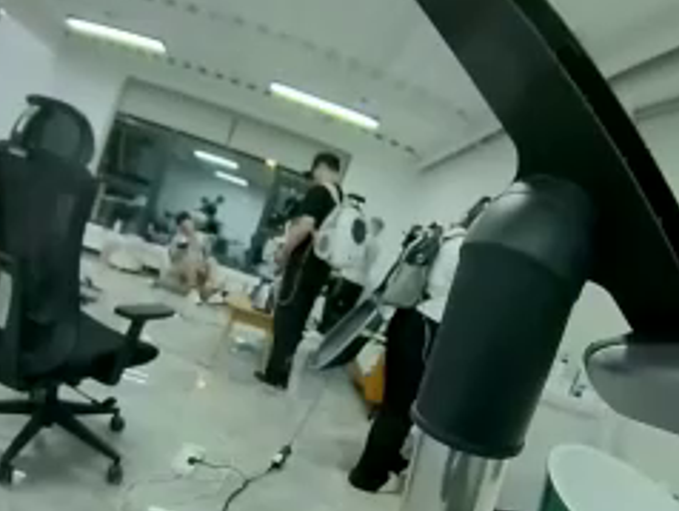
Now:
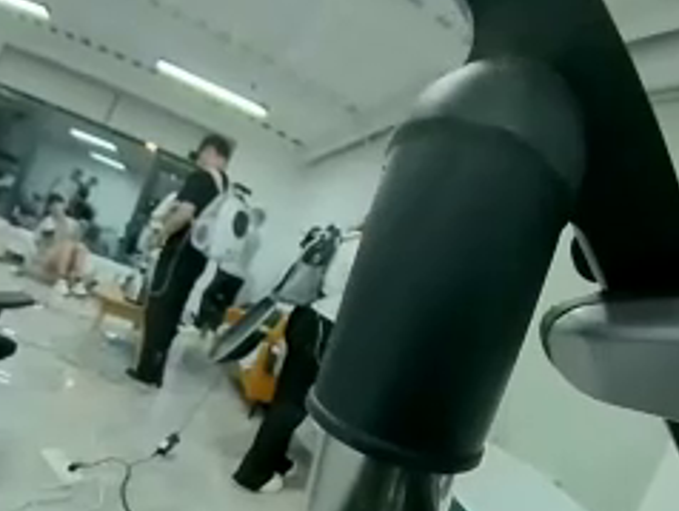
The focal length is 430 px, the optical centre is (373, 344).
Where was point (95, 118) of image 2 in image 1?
[217, 140]
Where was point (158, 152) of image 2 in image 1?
[277, 168]
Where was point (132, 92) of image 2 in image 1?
[249, 114]
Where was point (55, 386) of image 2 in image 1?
[188, 387]
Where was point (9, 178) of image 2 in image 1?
[142, 199]
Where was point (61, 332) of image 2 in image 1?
[194, 338]
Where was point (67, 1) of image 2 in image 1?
[180, 34]
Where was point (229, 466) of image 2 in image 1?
[347, 463]
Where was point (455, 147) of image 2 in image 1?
[479, 257]
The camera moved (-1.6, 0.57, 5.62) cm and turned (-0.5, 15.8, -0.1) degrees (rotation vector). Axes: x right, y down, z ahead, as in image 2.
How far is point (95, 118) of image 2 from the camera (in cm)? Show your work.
Same point in image 1: (217, 140)
Lens distortion: too large to triangulate
Depth by eye ≈ 411.4 cm
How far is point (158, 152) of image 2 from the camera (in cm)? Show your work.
Same point in image 1: (277, 168)
Lens distortion: too large to triangulate
Depth by eye ≈ 440.2 cm
